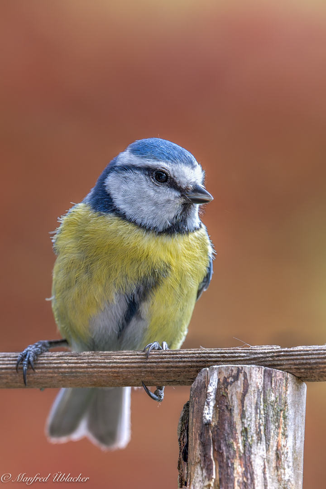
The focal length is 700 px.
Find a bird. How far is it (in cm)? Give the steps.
Location: (127, 277)
Endpoints: (78, 438), (168, 142)
Apparent size = √((168 − 78)² + (438 − 142)²) = 309 px
Real size ≈ 10.3 cm
Depth = focal length × real size / apparent size = 700 × 10.3 / 309 = 23.3 cm
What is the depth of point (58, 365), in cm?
20.2
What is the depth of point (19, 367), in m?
0.208
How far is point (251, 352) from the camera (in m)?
0.178
